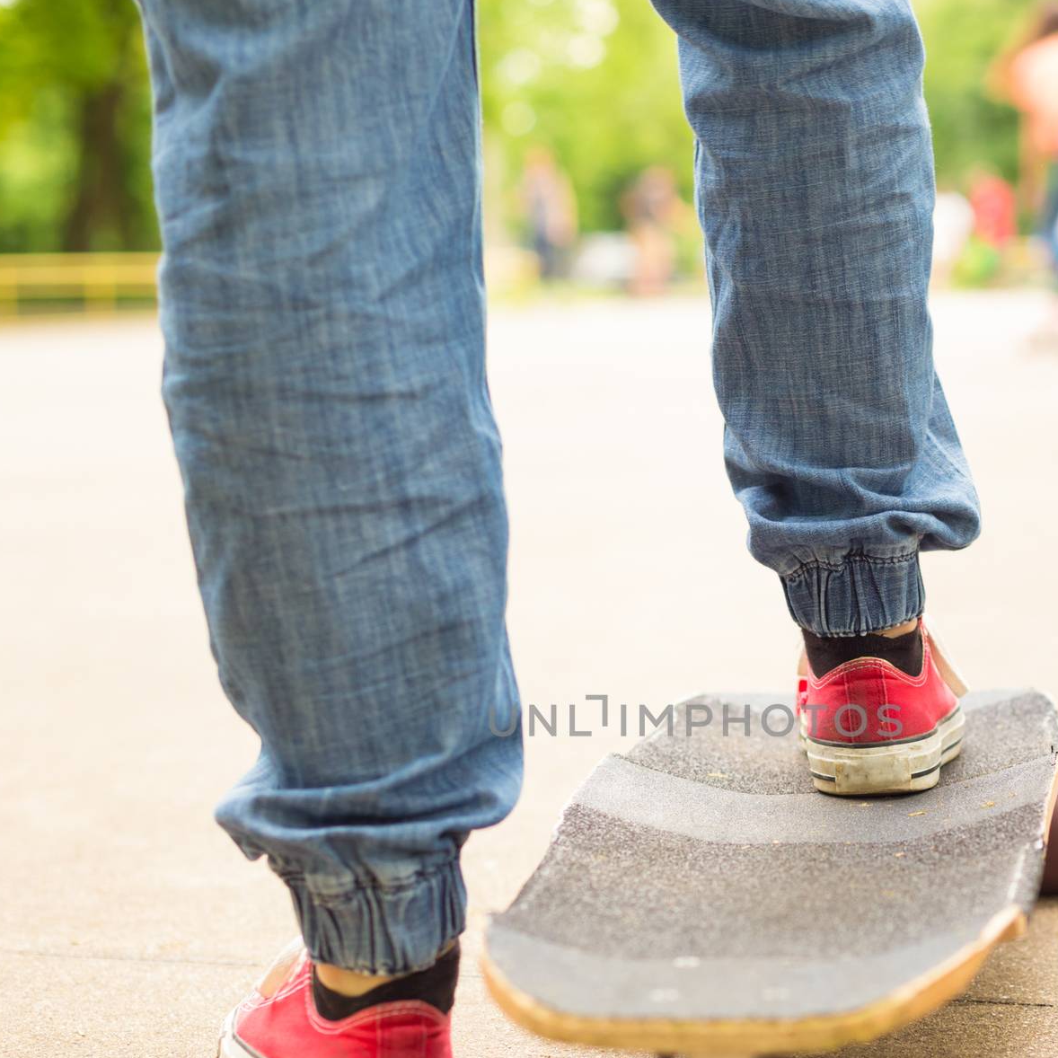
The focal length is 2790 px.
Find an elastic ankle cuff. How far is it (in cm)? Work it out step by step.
Location: (380, 919)
Edge pixels: (299, 921), (464, 917)
Size in the image = √((464 - 299)² + (921 - 917)²) = 165 px
Physical size ≈ 6.1 cm
Distance = focal length × physical size / size in the image = 2790 × 6.1 / 165 = 103.1 cm
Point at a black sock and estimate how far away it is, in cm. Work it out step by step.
Location: (394, 989)
Edge pixels: (315, 1005), (457, 976)
Size in the image = √((457 - 315)² + (1005 - 976)²) = 145 px
Physical size ≈ 5.6 cm
Distance = focal length × physical size / size in the image = 2790 × 5.6 / 145 = 107.8 cm
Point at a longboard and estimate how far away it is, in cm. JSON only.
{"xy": [762, 983], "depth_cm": 97.7}
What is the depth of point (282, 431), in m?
0.984
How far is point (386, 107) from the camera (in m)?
0.989
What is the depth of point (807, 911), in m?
1.065
